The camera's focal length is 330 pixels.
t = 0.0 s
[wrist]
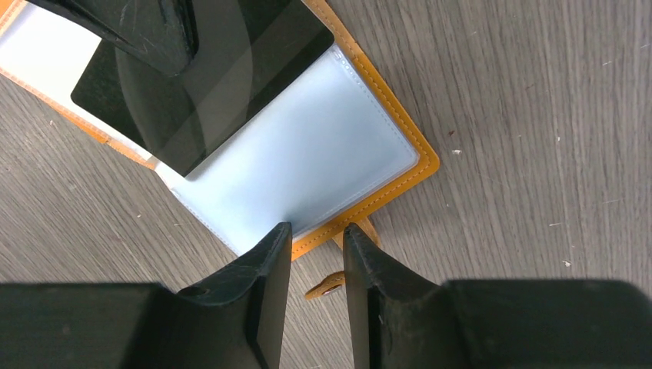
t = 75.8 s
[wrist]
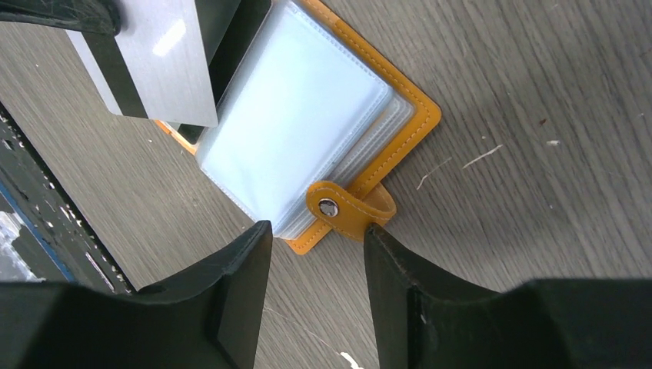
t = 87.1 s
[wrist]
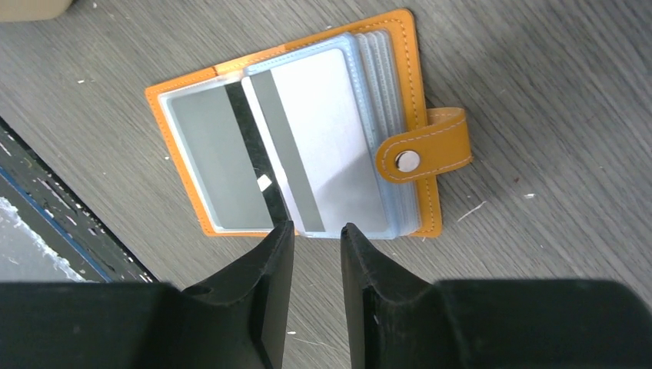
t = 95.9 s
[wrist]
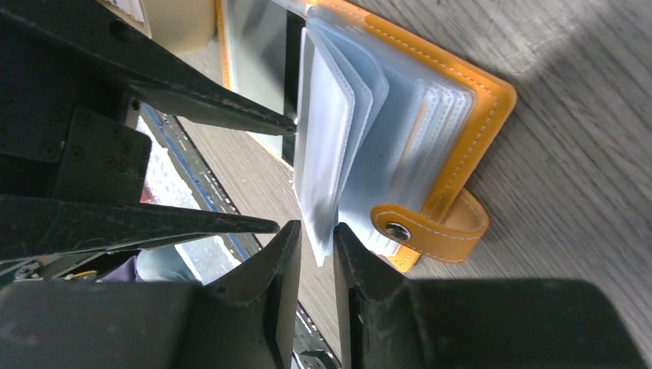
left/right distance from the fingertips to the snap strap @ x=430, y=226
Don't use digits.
Right forty millimetres.
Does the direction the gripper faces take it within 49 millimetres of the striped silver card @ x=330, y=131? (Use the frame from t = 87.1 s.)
Yes.
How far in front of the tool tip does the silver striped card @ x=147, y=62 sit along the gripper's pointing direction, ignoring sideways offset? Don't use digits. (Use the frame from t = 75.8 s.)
Forty-five millimetres.
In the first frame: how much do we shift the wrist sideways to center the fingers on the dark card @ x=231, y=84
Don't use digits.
Left thirty millimetres.
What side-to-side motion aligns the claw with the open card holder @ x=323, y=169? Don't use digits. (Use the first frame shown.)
Right four millimetres.
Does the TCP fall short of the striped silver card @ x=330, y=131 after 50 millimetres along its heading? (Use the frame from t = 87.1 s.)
No.
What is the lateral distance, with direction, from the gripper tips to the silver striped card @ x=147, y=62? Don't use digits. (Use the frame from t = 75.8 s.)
Left sixty-eight millimetres.
